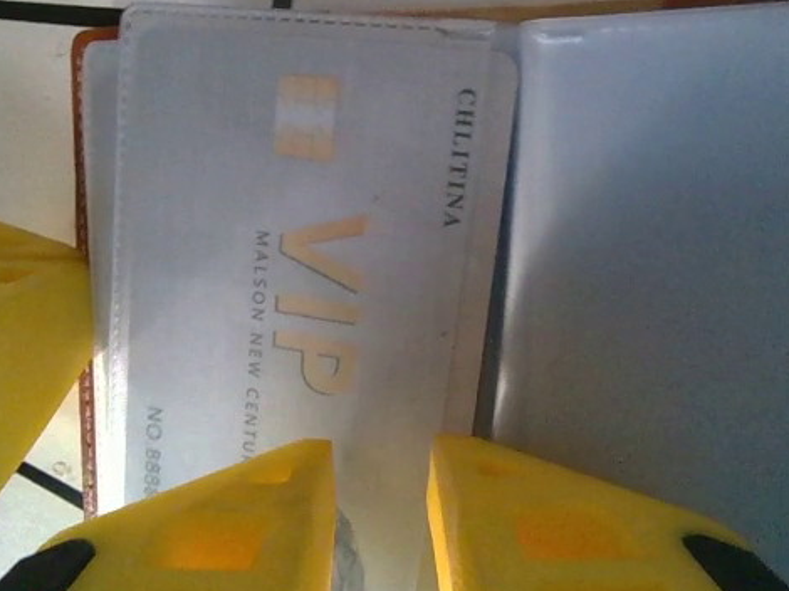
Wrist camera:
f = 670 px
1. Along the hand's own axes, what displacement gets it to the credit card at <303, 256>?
You'd move 0.011 m to the left, 0.027 m up and 0.013 m forward.
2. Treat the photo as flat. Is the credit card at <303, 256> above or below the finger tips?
The credit card at <303, 256> appears above the finger tips in the photo.
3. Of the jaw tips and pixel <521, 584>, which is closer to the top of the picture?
The jaw tips are closer to the top edge than pixel <521, 584>.
